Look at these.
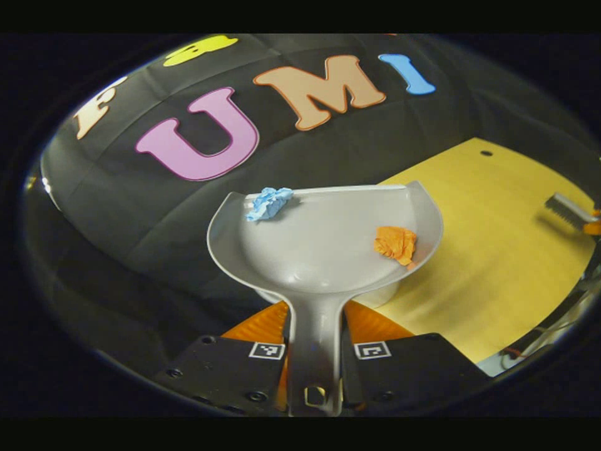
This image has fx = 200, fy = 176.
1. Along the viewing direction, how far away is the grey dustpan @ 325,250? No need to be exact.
16 cm, roughly.
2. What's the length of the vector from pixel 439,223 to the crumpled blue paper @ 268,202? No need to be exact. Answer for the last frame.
The distance is about 15 cm.
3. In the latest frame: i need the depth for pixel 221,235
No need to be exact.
The depth is 17 cm.
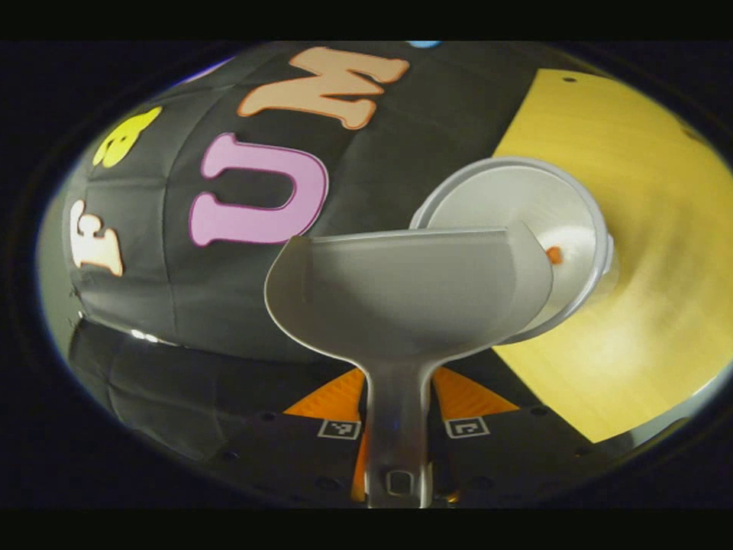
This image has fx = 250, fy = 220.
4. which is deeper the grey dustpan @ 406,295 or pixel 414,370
My answer is the grey dustpan @ 406,295.
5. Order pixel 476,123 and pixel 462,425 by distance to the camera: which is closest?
Pixel 462,425, I think.
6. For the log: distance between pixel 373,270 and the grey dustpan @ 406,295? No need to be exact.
It's about 3 cm.
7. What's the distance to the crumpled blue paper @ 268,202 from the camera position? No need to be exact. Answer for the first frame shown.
Roughly 18 cm from the viewpoint.
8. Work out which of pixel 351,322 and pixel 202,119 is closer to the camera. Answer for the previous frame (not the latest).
Looks like pixel 351,322.
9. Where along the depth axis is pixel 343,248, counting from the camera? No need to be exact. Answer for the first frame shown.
Maybe 16 cm.
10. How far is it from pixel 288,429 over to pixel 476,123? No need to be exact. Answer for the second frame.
About 55 cm apart.
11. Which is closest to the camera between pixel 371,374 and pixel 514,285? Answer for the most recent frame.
Pixel 371,374.
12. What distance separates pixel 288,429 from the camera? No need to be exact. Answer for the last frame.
Somewhere near 7 cm.
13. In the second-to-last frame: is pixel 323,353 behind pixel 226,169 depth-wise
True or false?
false
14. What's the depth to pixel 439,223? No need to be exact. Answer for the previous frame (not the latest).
Maybe 12 cm.
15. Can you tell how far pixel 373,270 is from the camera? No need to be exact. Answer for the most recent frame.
Its depth is about 18 cm.
